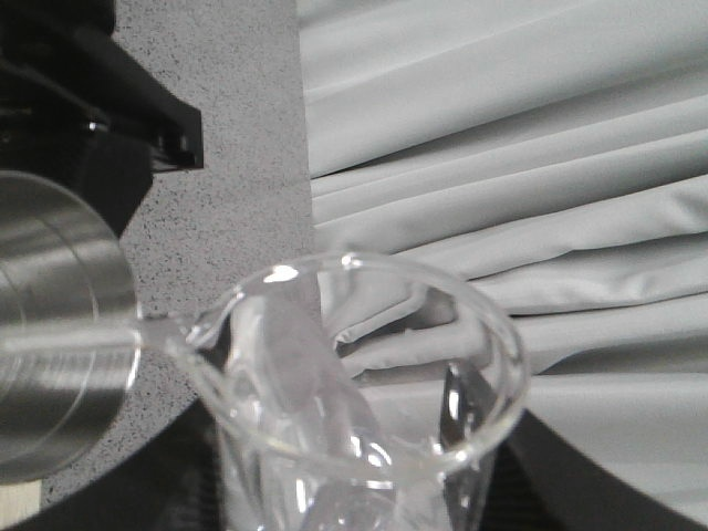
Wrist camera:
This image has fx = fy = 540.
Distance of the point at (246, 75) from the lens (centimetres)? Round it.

Approx. 51 centimetres.

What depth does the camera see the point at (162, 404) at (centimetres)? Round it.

Approx. 34 centimetres.

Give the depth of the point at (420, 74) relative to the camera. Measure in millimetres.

Approx. 578 millimetres.

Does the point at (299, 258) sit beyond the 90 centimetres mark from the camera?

No.

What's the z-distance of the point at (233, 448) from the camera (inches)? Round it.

Approx. 3 inches.

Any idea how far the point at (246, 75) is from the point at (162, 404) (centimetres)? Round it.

Approx. 31 centimetres.

